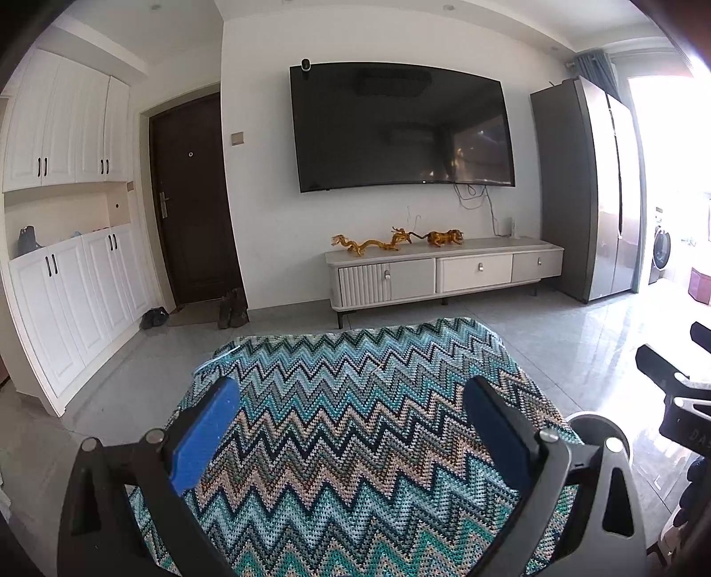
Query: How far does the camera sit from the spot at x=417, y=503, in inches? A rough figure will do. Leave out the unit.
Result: 9
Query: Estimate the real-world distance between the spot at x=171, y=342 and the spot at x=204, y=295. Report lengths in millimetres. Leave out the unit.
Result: 810
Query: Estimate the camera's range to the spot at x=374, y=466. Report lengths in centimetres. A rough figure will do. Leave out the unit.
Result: 28
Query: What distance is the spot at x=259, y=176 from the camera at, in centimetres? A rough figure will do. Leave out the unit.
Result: 155
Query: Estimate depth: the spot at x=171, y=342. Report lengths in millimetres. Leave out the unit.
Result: 1669
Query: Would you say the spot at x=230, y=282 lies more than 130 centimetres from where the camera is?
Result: Yes.
